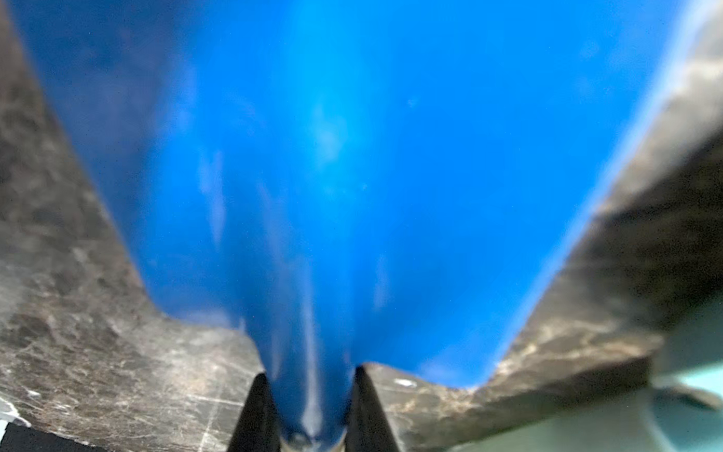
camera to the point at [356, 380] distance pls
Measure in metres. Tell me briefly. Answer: The depth of the point at [356, 380] is 0.087 m.
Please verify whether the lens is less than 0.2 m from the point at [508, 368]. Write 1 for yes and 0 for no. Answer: 1
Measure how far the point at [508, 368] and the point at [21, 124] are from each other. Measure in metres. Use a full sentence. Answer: A straight line from the point at [508, 368] to the point at [21, 124] would be 0.102 m long.
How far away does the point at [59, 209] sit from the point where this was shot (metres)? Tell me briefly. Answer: The depth of the point at [59, 209] is 0.056 m.
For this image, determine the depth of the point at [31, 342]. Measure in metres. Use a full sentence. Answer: The camera is separated from the point at [31, 342] by 0.107 m.
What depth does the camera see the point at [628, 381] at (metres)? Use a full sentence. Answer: The point at [628, 381] lies at roughly 0.086 m from the camera.
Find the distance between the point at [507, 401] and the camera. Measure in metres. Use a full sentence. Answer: From the lens, the point at [507, 401] is about 0.102 m away.
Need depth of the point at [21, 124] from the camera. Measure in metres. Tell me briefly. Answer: The point at [21, 124] sits 0.043 m from the camera.
